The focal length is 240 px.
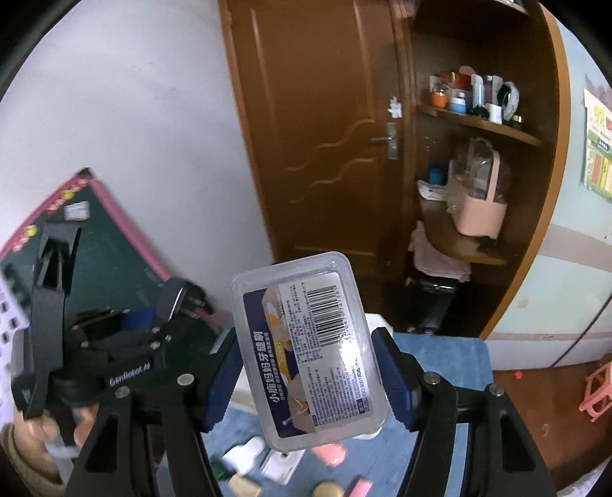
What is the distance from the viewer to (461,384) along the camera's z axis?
37.7 cm

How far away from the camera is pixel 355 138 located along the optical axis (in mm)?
999

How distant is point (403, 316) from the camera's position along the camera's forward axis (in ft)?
4.020

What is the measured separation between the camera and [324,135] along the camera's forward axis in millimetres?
1034

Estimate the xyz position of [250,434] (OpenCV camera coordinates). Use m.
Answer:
(-0.115, 0.323, 0.369)

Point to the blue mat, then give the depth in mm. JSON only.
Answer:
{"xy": [444, 356], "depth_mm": 436}

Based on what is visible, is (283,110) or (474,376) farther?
(283,110)

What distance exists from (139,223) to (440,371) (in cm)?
97.1

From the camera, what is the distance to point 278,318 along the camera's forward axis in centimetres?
10.0

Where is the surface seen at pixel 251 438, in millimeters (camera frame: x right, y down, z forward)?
(-108, 317, 351)

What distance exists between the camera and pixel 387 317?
4.295ft

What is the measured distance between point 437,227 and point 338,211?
26.23 inches

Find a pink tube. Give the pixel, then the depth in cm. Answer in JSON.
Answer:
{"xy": [329, 453], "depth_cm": 32.0}

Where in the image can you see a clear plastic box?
[306,344]

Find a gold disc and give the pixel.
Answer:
(327, 489)

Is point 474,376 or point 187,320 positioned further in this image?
point 474,376

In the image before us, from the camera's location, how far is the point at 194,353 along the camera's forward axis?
2.013 ft

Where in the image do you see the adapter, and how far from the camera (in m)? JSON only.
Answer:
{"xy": [174, 302], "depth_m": 0.198}

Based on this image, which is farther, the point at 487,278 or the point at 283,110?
the point at 283,110

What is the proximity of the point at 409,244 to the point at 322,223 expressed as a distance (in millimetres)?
530

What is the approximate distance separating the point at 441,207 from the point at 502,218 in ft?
0.944

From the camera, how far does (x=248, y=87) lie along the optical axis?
3.036 ft
